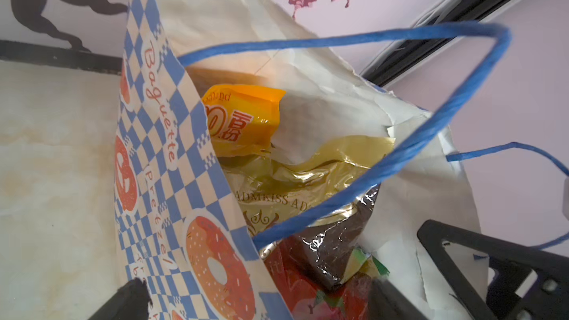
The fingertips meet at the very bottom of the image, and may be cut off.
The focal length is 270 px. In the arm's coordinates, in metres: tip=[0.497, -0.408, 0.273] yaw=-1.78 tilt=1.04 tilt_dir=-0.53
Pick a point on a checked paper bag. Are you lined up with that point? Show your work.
Checked paper bag: pixel (199, 246)
Going straight down, the gripper lands at: (231, 297)
Offset right in the picture ≈ -0.011 m
Offset up in the picture ≈ 0.019 m
Picture right, in the arm's axes = (cos(yaw), sin(yaw)) = (cos(-1.78), sin(-1.78)) = (-0.208, -0.978)
Picture up, in the arm's axes = (-sin(yaw), cos(yaw)) = (0.978, -0.208)
Move = offset right * picture right + offset up * picture up = -0.011 * (-0.208, -0.978) + 0.019 * (0.978, -0.208) = (0.021, 0.007) m
Goal = tip + move = (0.497, -0.408) + (0.021, 0.007) = (0.518, -0.401) m
Length of the move = sqrt(0.021^2 + 0.007^2) = 0.022 m
Lined up (within 0.02 m)? 0.022 >= 0.02, so no
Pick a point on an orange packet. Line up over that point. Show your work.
Orange packet: pixel (241, 118)
Going straight down, the gripper lands at: (231, 297)
Offset right in the picture ≈ 0.030 m
Offset up in the picture ≈ 0.124 m
Picture right, in the arm's axes = (cos(yaw), sin(yaw)) = (cos(-1.78), sin(-1.78)) = (-0.208, -0.978)
Picture up, in the arm's axes = (-sin(yaw), cos(yaw)) = (0.978, -0.208)
Move = offset right * picture right + offset up * picture up = 0.030 * (-0.208, -0.978) + 0.124 * (0.978, -0.208) = (0.115, -0.055) m
Goal = tip + move = (0.497, -0.408) + (0.115, -0.055) = (0.612, -0.463) m
Length of the move = sqrt(0.115^2 + (-0.055)^2) = 0.127 m
Lined up already (within 0.02 m)? 0.127 >= 0.02, so no
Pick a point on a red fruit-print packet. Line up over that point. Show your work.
Red fruit-print packet: pixel (323, 313)
Going straight down, the gripper lands at: (231, 297)
Offset right in the picture ≈ 0.099 m
Offset up in the picture ≈ -0.010 m
Picture right, in the arm's axes = (cos(yaw), sin(yaw)) = (cos(-1.78), sin(-1.78)) = (-0.208, -0.978)
Picture up, in the arm's axes = (-sin(yaw), cos(yaw)) = (0.978, -0.208)
Move = offset right * picture right + offset up * picture up = 0.099 * (-0.208, -0.978) + (-0.010) * (0.978, -0.208) = (-0.030, -0.095) m
Goal = tip + move = (0.497, -0.408) + (-0.030, -0.095) = (0.467, -0.503) m
Length of the move = sqrt((-0.030)^2 + (-0.095)^2) = 0.100 m
Lined up already (within 0.02 m)? 0.100 >= 0.02, so no
